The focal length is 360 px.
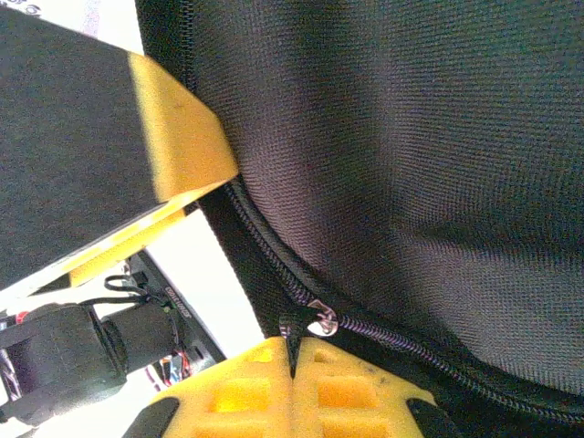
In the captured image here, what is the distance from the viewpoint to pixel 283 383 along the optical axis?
0.228ft

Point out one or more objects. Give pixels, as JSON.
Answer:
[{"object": "zipper track", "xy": [429, 351]}, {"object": "metal slider", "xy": [320, 317]}, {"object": "bag", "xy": [411, 137]}]

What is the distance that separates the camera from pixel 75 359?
0.28m

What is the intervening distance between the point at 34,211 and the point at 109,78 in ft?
0.10

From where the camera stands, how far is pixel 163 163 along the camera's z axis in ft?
0.26

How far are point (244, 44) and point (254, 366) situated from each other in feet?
0.26

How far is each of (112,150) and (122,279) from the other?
1.336 ft

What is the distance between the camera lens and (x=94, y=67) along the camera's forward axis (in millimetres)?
75

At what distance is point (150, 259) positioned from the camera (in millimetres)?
402

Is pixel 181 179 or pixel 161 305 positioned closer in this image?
pixel 181 179

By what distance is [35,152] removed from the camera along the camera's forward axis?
2.66 inches

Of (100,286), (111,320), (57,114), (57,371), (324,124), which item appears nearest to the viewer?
(57,114)

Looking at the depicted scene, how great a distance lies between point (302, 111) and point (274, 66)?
1.3 centimetres

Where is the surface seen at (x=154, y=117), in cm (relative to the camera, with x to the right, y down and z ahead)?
(-3.0, -2.3, 7.9)

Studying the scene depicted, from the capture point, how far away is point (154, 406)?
6.3 cm

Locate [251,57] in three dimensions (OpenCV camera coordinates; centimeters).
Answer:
(-1.1, -4.3, 9.3)

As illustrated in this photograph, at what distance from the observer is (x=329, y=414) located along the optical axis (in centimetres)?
6.1

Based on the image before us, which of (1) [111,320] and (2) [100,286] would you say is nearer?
(1) [111,320]
